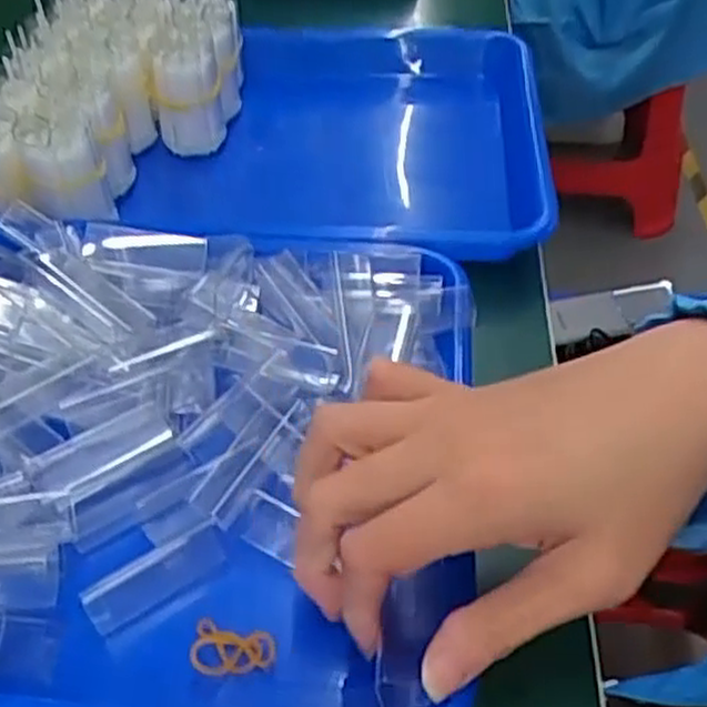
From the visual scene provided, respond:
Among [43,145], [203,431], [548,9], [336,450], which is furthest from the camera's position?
[548,9]

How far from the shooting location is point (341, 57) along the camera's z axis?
58.5 centimetres

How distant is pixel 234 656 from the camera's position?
282 mm

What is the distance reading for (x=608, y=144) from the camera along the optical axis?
6.640ft

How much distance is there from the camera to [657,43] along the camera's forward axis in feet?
5.055

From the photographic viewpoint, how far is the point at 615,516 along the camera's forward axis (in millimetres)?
242

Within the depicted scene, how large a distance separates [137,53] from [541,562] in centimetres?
37.5

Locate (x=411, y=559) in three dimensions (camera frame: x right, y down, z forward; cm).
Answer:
(1.7, 5.9, 24.4)

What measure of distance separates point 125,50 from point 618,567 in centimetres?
39.7

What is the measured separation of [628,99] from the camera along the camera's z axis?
158.3 centimetres

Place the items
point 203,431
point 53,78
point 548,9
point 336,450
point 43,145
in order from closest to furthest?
point 336,450, point 203,431, point 43,145, point 53,78, point 548,9

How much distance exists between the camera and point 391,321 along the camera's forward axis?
38.2 centimetres

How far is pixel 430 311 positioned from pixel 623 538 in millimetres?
159

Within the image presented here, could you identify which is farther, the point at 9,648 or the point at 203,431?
the point at 203,431

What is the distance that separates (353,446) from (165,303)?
13.5 centimetres

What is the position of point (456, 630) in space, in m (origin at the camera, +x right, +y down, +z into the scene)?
(0.030, 0.080, 0.244)

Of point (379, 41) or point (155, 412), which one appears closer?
point (155, 412)

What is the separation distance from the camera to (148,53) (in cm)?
48.4

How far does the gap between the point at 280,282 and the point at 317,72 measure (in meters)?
0.261

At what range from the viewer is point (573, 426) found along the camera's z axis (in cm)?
24.5

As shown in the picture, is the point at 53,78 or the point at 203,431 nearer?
the point at 203,431

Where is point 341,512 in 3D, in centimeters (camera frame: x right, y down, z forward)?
(-0.4, 4.9, 26.1)

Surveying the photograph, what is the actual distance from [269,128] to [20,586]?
378mm
